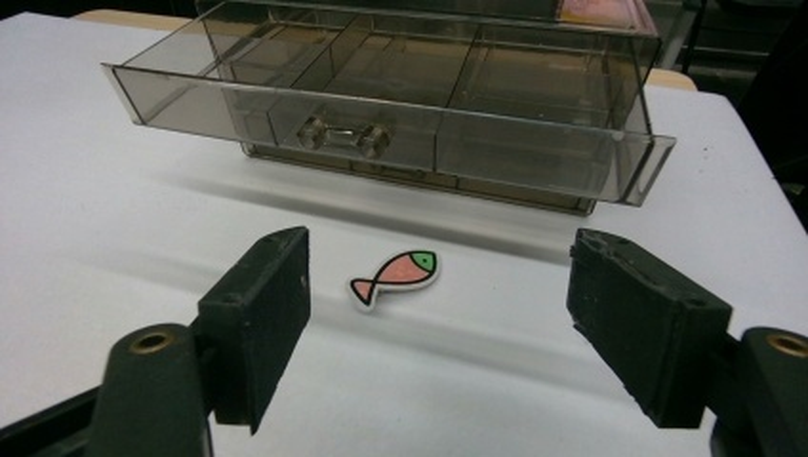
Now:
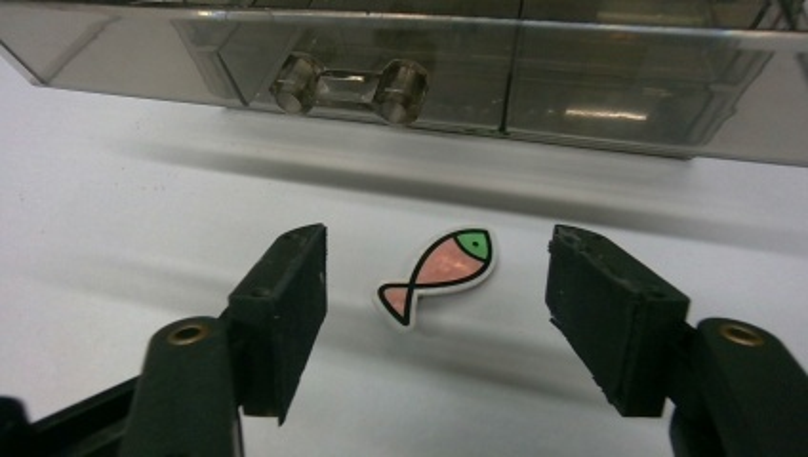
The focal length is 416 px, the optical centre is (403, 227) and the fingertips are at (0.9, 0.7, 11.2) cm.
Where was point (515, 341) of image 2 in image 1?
[449, 326]
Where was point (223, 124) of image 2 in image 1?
[246, 168]
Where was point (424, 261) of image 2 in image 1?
[385, 268]
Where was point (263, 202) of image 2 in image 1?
[271, 224]
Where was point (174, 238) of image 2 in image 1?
[200, 244]
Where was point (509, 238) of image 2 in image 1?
[450, 259]
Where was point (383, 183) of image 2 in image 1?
[362, 218]
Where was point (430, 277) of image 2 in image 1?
[388, 278]
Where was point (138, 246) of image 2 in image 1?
[171, 248]
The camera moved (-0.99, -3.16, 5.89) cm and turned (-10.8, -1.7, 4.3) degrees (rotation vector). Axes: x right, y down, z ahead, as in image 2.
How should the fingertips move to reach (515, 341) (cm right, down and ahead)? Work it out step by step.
Match in image 1: (449, 326)
Lens distortion: small
With the camera's turn undone = (449, 326) rotated by (10.8, 1.7, -4.3) degrees = (464, 242)
Parallax in y = 242 - 341 = -99 px
Pixels from centre = 242 - 227 = 15 px
Depth = (focal length × move down - pixels from centre × move ahead) / parallax = (416 × (-3.16) - 15 × 5.89) / (-99) = (-1314.56 - 88.35) / (-99) = -1402.91 / (-99) = 14.2 cm
Right of the camera = (x - centre x) × depth / focal length = (515 - 403) × 14.2 / 416 = 3.8 cm
Down from the camera = (y - centre y) × depth / focal length = (341 - 227) × 14.2 / 416 = 3.9 cm
Offset = (right, down, depth) - fingertips = (3.8, 3.9, 14.2) - (0.9, 0.7, 11.2) = (2.9, 3.2, 3.0) cm
Between the fingers? no
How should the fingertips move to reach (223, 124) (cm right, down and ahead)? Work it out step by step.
Match in image 1: (246, 168)
Lens distortion: small
With the camera's turn undone = (246, 168) rotated by (10.8, 1.7, -4.3) degrees = (246, 98)
Parallax in y = 98 - 124 = -26 px
Pixels from centre = 98 - 227 = -129 px
Depth = (focal length × move down - pixels from centre × move ahead) / parallax = (416 × (-3.16) - (-129) × 5.89) / (-26) = (-1314.56 - (-759.81)) / (-26) = -554.75 / (-26) = 21.3 cm
Right of the camera = (x - centre x) × depth / focal length = (223 - 403) × 21.3 / 416 = -9.2 cm
Down from the camera = (y - centre y) × depth / focal length = (124 - 227) × 21.3 / 416 = -5.3 cm
Offset = (right, down, depth) - fingertips = (-9.2, -5.3, 21.3) - (0.9, 0.7, 11.2) = (-10.1, -6.0, 10.1) cm
Between the fingers? no
